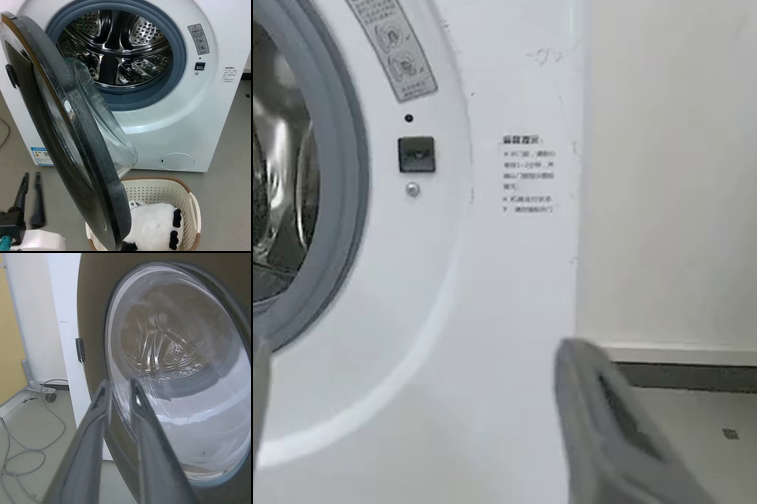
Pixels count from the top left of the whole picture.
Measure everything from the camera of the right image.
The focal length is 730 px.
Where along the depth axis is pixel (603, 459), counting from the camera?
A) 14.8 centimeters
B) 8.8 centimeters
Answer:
B
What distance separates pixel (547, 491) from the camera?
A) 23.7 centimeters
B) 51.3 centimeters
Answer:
B
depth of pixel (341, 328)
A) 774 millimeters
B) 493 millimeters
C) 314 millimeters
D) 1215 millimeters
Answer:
B
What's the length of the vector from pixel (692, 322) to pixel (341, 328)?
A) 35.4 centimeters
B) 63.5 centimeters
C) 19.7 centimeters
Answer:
B
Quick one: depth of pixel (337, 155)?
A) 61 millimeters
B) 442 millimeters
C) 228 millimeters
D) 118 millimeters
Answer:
B
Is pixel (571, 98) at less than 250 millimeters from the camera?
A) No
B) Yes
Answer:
A
